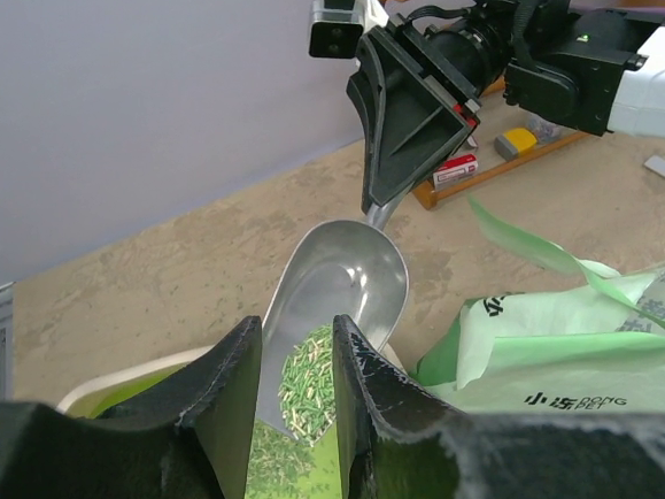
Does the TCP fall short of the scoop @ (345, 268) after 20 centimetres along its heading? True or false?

false

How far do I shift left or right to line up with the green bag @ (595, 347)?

15.8 centimetres to the right

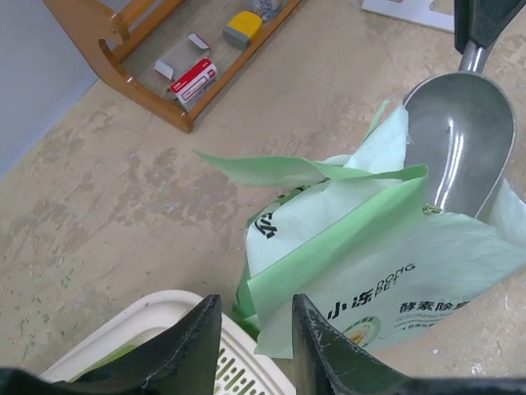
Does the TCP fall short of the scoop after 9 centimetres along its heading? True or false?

true

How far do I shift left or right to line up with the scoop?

13.3 centimetres to the right

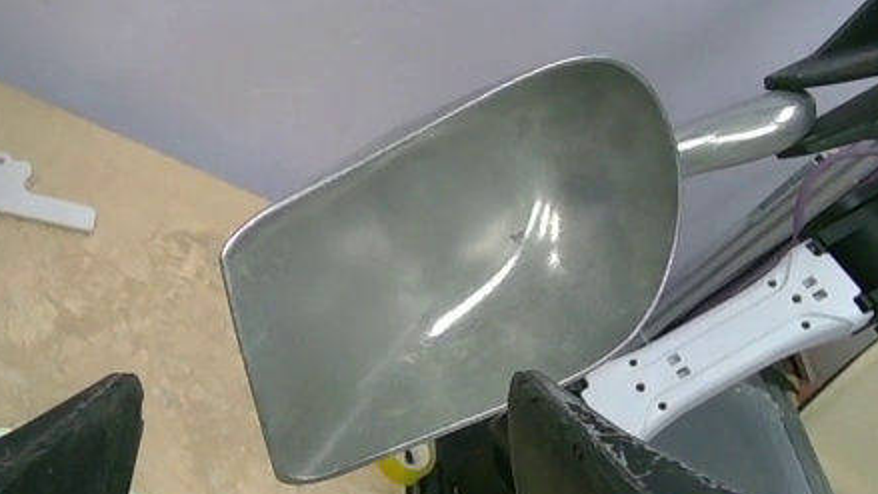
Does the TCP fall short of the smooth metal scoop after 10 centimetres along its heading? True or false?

false

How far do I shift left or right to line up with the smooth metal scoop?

4.2 centimetres to the right

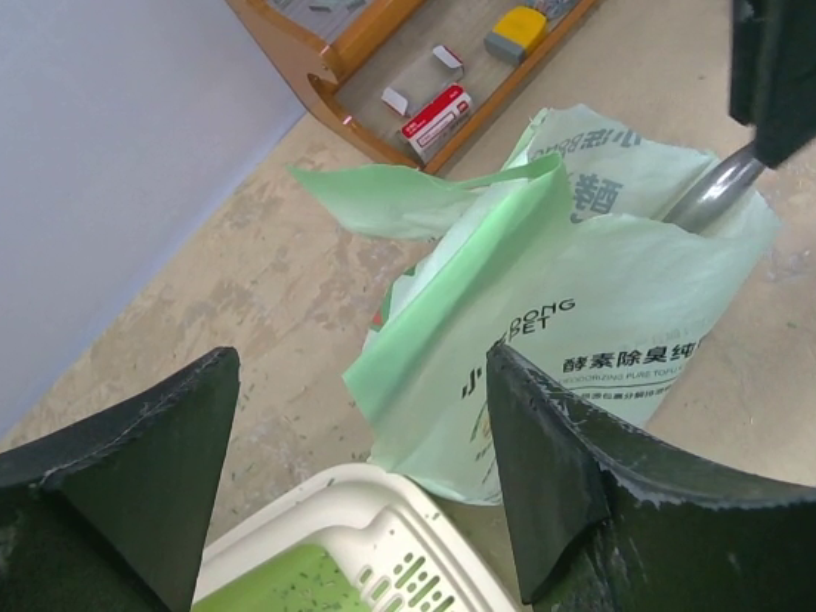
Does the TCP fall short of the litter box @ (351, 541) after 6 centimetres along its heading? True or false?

false

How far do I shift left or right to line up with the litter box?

1.8 centimetres to the left

